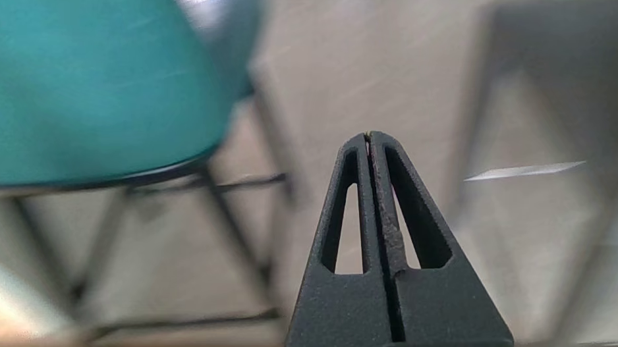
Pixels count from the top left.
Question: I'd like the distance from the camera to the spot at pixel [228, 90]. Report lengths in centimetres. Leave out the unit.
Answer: 49.8

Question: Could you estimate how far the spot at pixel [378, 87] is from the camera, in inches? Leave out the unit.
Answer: 57.0

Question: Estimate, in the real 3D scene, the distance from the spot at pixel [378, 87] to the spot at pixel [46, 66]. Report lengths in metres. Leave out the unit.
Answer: 1.212

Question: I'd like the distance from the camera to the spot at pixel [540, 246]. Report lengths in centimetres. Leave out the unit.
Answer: 96.0

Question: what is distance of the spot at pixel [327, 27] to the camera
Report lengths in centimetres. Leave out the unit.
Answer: 175.4

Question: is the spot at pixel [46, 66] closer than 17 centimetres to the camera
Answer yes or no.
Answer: no

